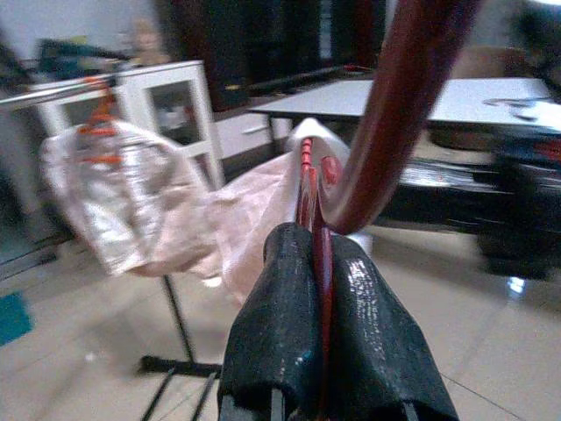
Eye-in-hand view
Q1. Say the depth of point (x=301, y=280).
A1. Around 6.8 centimetres.

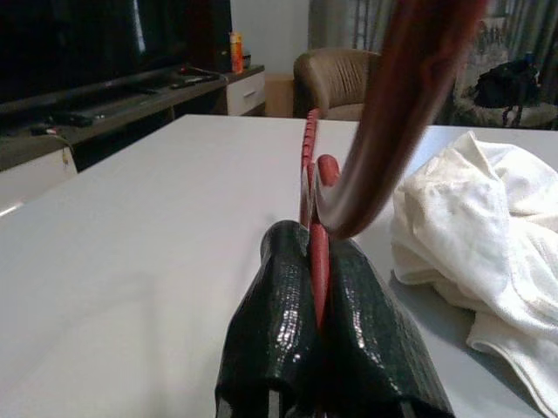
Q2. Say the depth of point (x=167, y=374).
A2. Around 23.5 centimetres.

